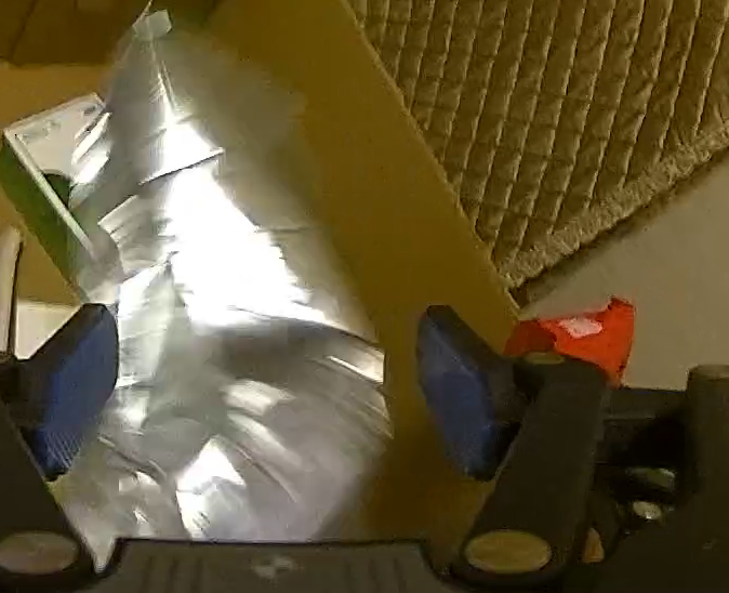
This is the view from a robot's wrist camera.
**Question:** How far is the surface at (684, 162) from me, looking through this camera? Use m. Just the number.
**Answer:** 0.639

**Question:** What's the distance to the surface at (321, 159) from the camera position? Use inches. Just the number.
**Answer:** 14.4

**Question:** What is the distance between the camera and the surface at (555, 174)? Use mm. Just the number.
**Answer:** 721

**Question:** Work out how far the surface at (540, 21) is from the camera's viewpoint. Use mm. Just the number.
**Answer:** 718

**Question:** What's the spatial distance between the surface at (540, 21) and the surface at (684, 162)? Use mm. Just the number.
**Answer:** 198

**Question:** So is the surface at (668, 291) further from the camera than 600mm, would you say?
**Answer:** Yes

